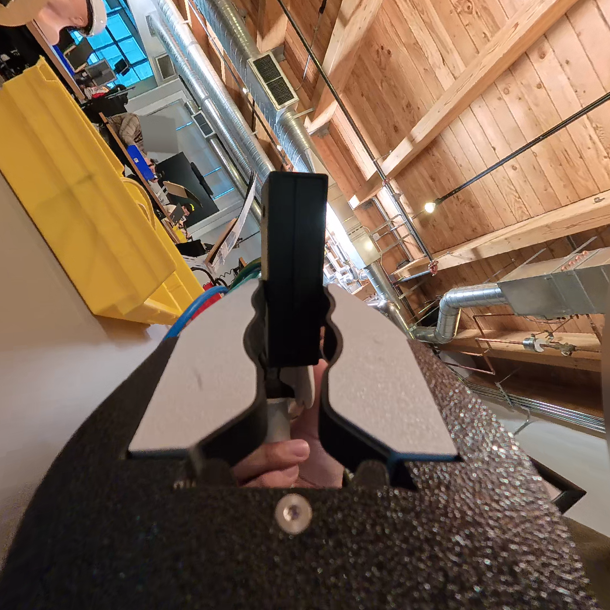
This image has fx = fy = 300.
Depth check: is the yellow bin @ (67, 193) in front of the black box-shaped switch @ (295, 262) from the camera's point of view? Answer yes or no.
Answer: no
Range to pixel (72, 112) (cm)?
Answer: 32.1
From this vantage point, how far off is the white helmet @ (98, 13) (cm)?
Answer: 169.6
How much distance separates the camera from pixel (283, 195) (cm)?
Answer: 11.9
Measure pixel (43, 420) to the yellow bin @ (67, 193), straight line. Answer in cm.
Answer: 26.0
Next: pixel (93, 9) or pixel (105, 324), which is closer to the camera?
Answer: pixel (105, 324)
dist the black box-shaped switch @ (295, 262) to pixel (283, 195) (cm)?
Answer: 2.7
